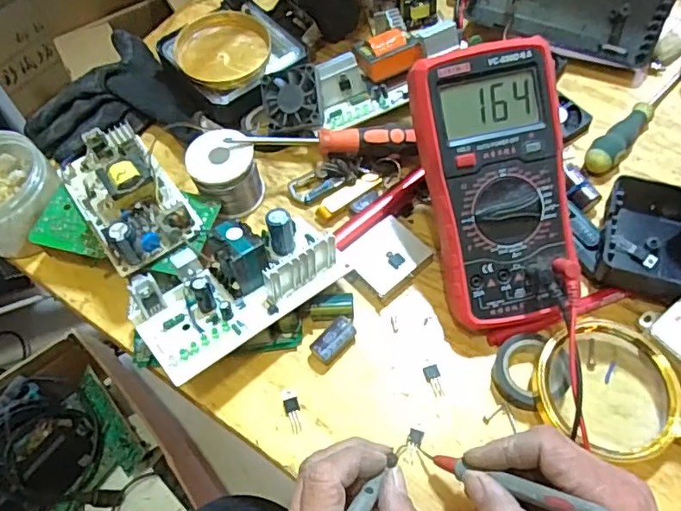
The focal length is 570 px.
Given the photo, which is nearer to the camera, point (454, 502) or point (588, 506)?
point (588, 506)

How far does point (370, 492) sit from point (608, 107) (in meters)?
0.387

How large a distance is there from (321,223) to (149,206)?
13.3 cm

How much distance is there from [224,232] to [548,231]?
21.7cm

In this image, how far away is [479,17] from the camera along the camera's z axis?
540mm

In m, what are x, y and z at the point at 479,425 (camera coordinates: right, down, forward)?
(0.092, 0.113, 0.378)

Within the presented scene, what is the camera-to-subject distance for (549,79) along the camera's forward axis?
1.189 feet

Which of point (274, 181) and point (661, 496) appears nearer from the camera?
point (661, 496)

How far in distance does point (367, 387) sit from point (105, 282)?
8.97 inches

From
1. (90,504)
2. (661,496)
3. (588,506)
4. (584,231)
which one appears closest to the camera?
(588,506)

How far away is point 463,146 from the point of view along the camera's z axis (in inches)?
14.40

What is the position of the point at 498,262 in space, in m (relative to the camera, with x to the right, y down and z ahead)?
(0.105, 0.005, 0.379)

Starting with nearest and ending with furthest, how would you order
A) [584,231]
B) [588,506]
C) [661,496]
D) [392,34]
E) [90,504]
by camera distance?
[588,506]
[661,496]
[584,231]
[392,34]
[90,504]

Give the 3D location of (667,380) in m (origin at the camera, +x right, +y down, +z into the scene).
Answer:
(0.210, 0.080, 0.365)

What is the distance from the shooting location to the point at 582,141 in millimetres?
481

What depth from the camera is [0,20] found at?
3.420ft

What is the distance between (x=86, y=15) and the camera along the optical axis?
1.094 meters

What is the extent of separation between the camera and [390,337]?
1.357 ft

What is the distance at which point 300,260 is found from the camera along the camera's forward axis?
38.6 cm

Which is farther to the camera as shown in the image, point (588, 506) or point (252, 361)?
point (252, 361)

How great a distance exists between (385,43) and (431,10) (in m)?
0.097

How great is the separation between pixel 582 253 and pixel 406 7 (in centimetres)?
29.0

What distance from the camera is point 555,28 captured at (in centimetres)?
53.0
